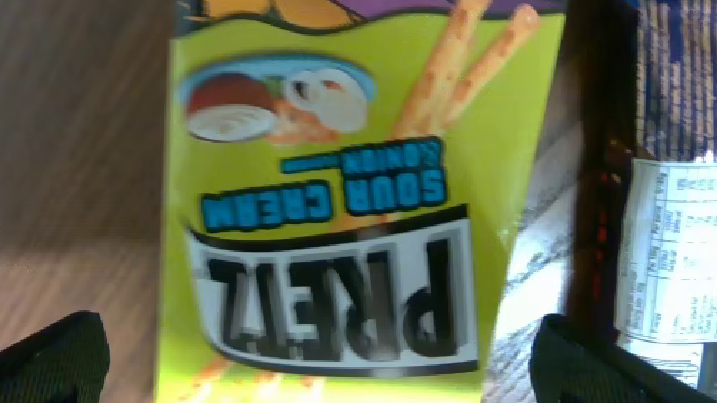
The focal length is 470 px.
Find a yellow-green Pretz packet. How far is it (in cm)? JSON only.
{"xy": [370, 25], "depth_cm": 9.2}
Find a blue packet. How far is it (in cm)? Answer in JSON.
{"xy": [684, 250], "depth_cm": 10.0}
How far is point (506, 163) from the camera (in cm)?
9.7
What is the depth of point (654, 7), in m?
0.094
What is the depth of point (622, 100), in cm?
10.3
